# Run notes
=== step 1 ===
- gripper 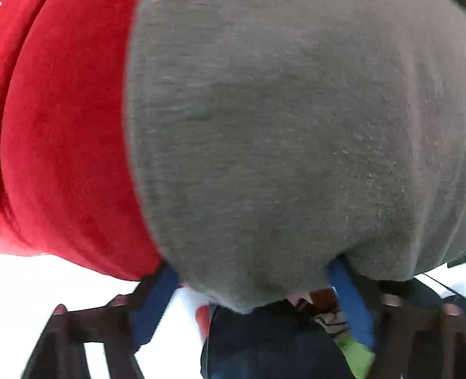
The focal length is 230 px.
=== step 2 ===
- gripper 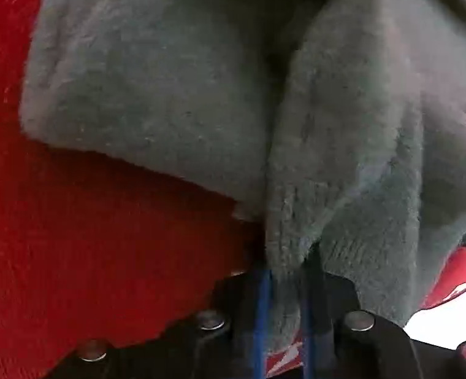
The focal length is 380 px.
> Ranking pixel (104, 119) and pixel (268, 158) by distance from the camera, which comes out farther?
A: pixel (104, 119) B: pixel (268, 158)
B: pixel (268, 158)
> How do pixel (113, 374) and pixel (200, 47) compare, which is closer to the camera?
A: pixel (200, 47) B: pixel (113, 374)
B: pixel (113, 374)
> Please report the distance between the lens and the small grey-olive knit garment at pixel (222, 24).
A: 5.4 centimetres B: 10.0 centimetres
B: 10.0 centimetres
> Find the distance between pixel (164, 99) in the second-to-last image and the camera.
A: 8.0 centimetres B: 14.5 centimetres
A: 8.0 centimetres
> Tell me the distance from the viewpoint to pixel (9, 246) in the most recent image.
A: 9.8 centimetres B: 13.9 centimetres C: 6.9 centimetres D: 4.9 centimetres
A: 9.8 centimetres
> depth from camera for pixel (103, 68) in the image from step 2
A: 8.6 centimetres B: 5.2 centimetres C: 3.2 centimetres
A: 8.6 centimetres
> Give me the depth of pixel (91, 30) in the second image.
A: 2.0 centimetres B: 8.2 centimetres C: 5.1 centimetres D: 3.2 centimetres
B: 8.2 centimetres
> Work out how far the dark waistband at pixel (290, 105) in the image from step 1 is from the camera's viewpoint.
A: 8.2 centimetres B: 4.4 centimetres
A: 8.2 centimetres
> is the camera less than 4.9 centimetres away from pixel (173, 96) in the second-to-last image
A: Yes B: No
B: No
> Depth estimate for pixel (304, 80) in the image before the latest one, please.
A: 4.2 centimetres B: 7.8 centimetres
B: 7.8 centimetres
